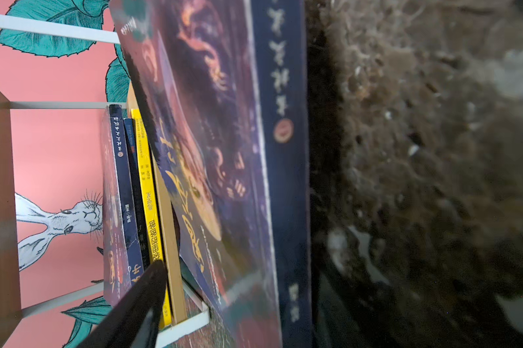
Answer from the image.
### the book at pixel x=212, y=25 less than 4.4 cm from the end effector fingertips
no

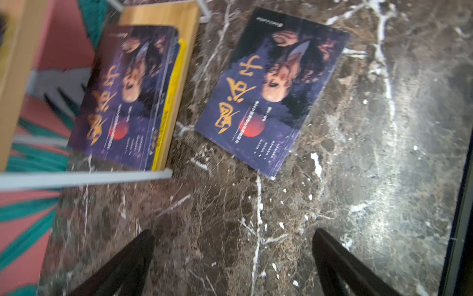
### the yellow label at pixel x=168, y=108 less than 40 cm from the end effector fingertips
yes

